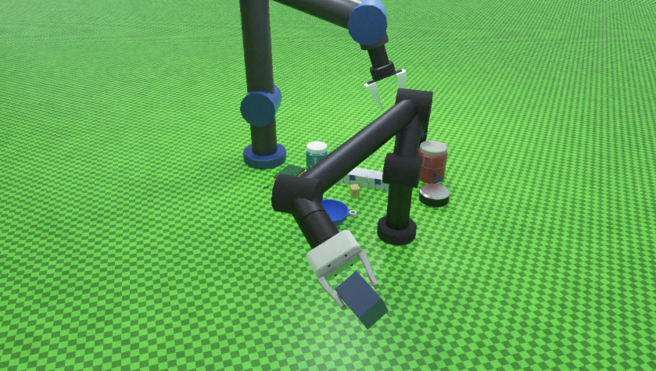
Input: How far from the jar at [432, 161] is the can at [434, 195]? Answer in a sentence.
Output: Measured in 3D, the distance from the can at [434, 195] to the jar at [432, 161] is 0.13 meters.
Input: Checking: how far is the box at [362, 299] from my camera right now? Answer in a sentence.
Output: From the lens, the box at [362, 299] is about 0.79 meters away.
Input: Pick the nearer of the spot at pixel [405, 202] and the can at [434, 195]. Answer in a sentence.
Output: Of the spot at pixel [405, 202] and the can at [434, 195], the shallower in depth is the spot at pixel [405, 202].
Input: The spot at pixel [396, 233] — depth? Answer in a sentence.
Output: The distance between the lens and the spot at pixel [396, 233] is 1.23 meters.
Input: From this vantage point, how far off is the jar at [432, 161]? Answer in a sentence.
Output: Along the camera's viewing axis, the jar at [432, 161] is 1.46 meters out.
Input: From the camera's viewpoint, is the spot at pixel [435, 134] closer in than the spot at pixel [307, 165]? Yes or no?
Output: No
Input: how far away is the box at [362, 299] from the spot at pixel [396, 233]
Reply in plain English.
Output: Straight-line distance, the spot at pixel [396, 233] to the box at [362, 299]: 0.46 meters.
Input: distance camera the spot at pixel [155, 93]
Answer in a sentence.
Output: The camera's distance to the spot at pixel [155, 93] comes out to 2.17 meters.
